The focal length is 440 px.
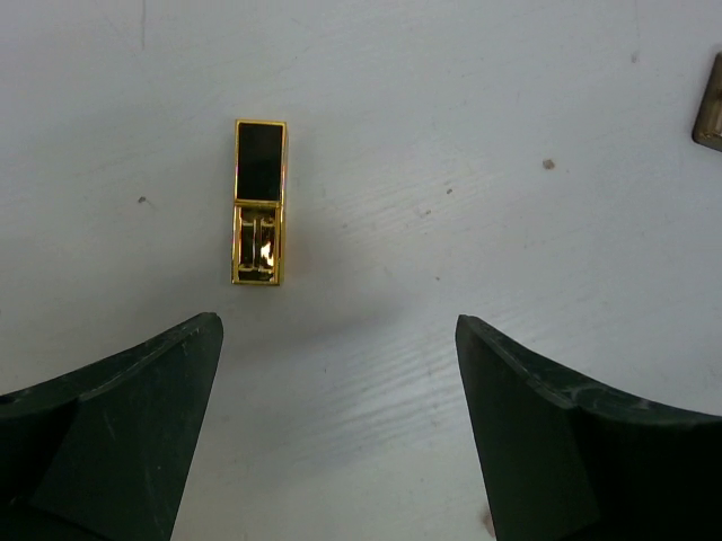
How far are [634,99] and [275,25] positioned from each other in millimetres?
189

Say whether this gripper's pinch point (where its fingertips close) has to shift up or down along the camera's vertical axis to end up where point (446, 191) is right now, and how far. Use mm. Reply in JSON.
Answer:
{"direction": "up", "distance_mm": 60}

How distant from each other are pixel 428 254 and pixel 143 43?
172 mm

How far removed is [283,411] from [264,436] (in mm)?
16

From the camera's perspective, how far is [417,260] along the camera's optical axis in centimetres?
22.7

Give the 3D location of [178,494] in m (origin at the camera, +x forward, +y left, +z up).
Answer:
(0.117, 0.046, -0.059)

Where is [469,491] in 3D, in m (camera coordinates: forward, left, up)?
(0.237, -0.063, -0.117)

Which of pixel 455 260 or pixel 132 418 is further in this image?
pixel 455 260

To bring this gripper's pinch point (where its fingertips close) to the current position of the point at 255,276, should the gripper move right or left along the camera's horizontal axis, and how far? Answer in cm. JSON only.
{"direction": "left", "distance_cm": 3.9}

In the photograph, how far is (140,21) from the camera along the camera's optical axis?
8.21 inches

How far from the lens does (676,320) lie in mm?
241

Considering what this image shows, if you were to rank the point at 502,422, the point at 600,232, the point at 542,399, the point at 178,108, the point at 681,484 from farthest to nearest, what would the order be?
the point at 600,232 → the point at 178,108 → the point at 502,422 → the point at 542,399 → the point at 681,484

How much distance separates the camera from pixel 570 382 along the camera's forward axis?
0.286 ft

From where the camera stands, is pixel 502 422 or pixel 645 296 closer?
pixel 502 422

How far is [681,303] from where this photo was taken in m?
0.241

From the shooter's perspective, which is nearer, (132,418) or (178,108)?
(132,418)

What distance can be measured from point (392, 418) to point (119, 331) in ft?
0.474

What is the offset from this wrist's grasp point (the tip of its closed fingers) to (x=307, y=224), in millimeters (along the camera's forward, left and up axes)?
(72, 17, 42)

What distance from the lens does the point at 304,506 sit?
230 mm

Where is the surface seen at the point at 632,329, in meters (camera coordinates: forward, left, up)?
(0.239, -0.153, -0.030)

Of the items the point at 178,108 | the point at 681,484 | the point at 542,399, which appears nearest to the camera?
the point at 681,484

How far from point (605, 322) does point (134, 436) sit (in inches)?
9.18

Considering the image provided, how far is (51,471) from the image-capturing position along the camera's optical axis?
0.068 meters

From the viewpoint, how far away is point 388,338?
8.99 inches

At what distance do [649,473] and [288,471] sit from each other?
0.204 meters

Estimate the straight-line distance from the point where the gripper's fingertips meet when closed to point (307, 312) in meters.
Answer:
0.077

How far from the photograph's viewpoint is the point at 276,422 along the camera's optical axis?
0.226 m
